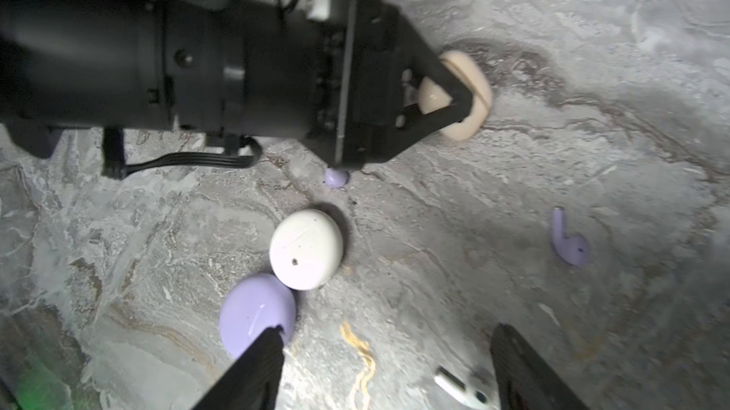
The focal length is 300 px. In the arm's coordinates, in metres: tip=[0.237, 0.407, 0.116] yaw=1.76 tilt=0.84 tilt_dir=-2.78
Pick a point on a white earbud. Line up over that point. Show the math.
White earbud: pixel (462, 392)
Where the gripper would land: (415, 316)
Offset right in the picture ≈ 0.026 m
Offset up in the picture ≈ -0.036 m
Picture right, in the arm's axes = (cos(yaw), sin(yaw)) = (cos(1.76), sin(1.76)) = (-0.188, 0.982)
Picture up, in the arm's axes = (-sin(yaw), cos(yaw)) = (-0.982, -0.188)
Move = offset right × picture right + offset up × picture up = 0.026 × (-0.188, 0.982) + (-0.036) × (-0.982, -0.188) = (0.030, 0.032) m
Goal = tip + move = (0.237, 0.407) + (0.030, 0.032) = (0.267, 0.439) m
Length of the move = √(0.030² + 0.032²) = 0.044 m
Lined up before the move (within 0.02 m)? 0.044 ≥ 0.02, so no
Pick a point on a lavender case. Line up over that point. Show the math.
Lavender case: pixel (255, 313)
Where the gripper would land: (415, 316)
Offset right in the picture ≈ -0.099 m
Offset up in the picture ≈ 0.002 m
Picture right, in the arm's axes = (cos(yaw), sin(yaw)) = (cos(1.76), sin(1.76)) = (-0.188, 0.982)
Picture up, in the arm's axes = (-sin(yaw), cos(yaw)) = (-0.982, -0.188)
Move = offset right × picture right + offset up × picture up = -0.099 × (-0.188, 0.982) + 0.002 × (-0.982, -0.188) = (0.017, -0.098) m
Goal = tip + move = (0.237, 0.407) + (0.017, -0.098) = (0.254, 0.309) m
Length of the move = √(0.017² + (-0.098)²) = 0.099 m
Lined up before the move (within 0.02 m)? 0.099 ≥ 0.02, so no
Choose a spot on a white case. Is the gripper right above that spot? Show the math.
White case: pixel (306, 248)
Where the gripper would land: (415, 316)
Offset right in the picture ≈ -0.068 m
Offset up in the picture ≈ 0.039 m
Picture right, in the arm's axes = (cos(yaw), sin(yaw)) = (cos(1.76), sin(1.76)) = (-0.188, 0.982)
Picture up, in the arm's axes = (-sin(yaw), cos(yaw)) = (-0.982, -0.188)
Move = offset right × picture right + offset up × picture up = -0.068 × (-0.188, 0.982) + 0.039 × (-0.982, -0.188) = (-0.026, -0.074) m
Goal = tip + move = (0.237, 0.407) + (-0.026, -0.074) = (0.211, 0.333) m
Length of the move = √((-0.026)² + (-0.074)²) = 0.078 m
Lined up (within 0.02 m)? 0.078 ≥ 0.02, so no
